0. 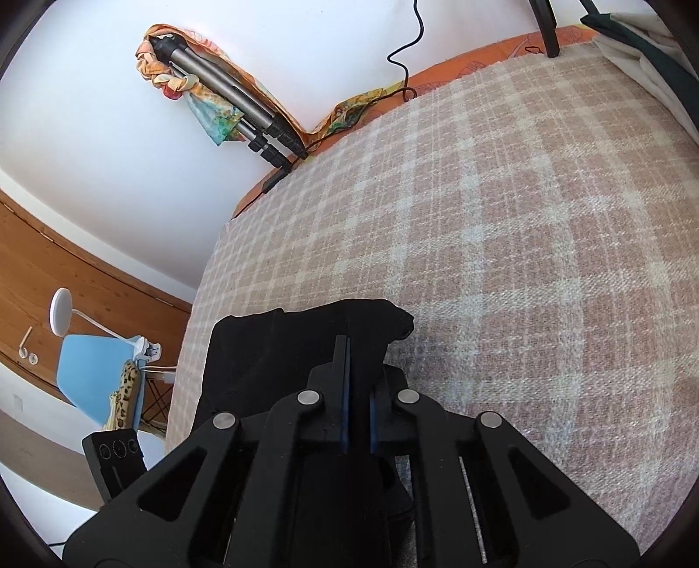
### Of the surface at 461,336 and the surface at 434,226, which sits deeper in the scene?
The surface at 434,226.

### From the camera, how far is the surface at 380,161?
Around 0.208 m.

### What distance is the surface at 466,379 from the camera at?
Around 0.099 m.

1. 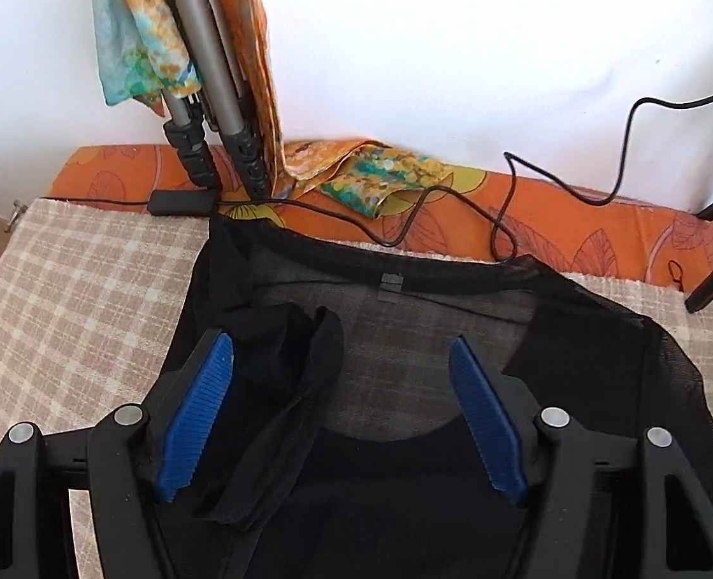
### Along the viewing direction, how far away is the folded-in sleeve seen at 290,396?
Around 0.206 m.

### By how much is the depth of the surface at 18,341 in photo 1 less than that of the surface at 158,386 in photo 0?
0.472 m.

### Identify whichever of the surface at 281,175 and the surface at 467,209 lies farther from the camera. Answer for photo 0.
The surface at 281,175.

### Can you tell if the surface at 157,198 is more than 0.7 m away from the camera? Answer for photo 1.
No.

